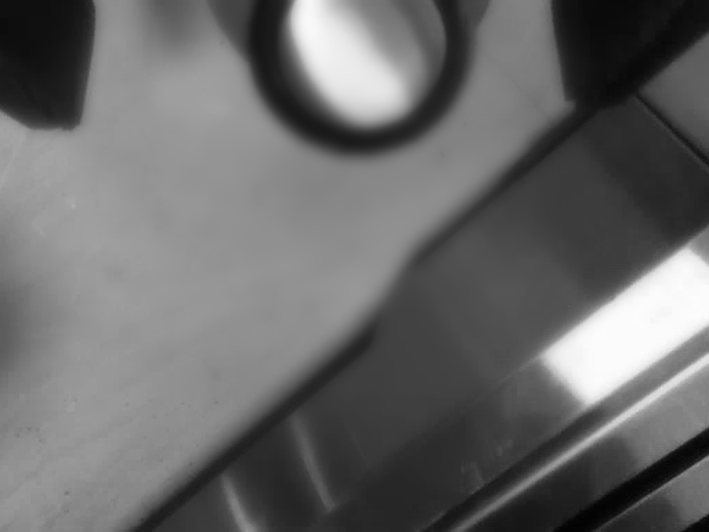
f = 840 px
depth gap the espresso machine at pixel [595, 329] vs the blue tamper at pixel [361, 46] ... 0.04 m
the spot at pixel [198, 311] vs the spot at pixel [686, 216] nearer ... the spot at pixel [686, 216]
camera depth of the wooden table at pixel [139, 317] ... 0.19 m
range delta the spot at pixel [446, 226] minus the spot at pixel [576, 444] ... 0.04 m
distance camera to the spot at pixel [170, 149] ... 0.17 m
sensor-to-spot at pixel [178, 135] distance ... 0.17 m
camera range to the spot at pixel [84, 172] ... 0.17 m
